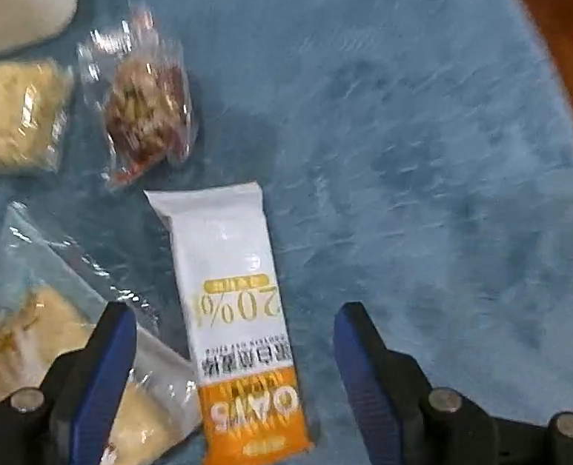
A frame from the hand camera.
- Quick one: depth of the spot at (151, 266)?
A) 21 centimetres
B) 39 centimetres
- A)
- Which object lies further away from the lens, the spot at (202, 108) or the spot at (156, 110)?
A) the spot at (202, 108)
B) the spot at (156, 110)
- A)
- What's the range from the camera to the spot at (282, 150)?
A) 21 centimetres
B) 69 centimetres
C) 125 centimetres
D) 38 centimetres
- A)
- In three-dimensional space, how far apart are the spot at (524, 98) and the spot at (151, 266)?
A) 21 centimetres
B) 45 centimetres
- A)
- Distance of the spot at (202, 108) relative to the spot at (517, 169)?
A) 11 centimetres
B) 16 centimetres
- B)
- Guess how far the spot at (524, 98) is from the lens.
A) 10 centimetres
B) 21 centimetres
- B)
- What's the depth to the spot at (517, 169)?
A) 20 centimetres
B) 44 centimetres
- A)
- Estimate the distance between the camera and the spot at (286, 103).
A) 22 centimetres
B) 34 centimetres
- A)
